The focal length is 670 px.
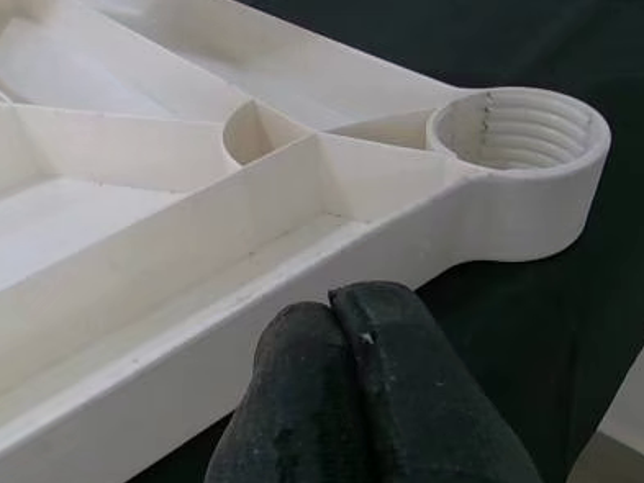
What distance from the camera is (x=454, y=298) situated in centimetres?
18.8

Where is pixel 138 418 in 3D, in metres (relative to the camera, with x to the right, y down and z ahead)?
(-0.040, 0.038, 0.143)

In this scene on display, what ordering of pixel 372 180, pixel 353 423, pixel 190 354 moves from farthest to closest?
pixel 372 180 → pixel 190 354 → pixel 353 423

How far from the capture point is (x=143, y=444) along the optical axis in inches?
5.73

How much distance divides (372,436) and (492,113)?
0.180 meters

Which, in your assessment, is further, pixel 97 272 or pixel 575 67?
pixel 575 67

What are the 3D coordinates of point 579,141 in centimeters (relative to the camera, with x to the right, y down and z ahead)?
(8.1, -3.2, 21.5)

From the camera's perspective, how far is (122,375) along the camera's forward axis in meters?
0.138

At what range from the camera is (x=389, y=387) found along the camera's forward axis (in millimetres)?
69

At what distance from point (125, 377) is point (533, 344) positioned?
0.383ft

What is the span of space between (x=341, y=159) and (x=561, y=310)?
0.080 meters

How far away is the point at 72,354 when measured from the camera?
0.559 feet

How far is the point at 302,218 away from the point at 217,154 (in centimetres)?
4.1

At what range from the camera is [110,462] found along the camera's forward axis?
5.62 inches

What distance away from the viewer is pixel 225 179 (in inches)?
7.32

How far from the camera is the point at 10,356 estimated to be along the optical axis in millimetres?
162

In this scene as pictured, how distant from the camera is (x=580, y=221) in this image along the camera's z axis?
204 mm

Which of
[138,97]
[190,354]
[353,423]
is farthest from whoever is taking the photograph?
[138,97]

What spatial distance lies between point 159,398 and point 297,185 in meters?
0.078

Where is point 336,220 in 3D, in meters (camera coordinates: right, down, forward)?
(0.004, -0.006, 0.200)

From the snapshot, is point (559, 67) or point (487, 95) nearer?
point (487, 95)

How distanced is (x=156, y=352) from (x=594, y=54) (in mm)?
282

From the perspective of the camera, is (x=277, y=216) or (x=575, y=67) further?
(x=575, y=67)
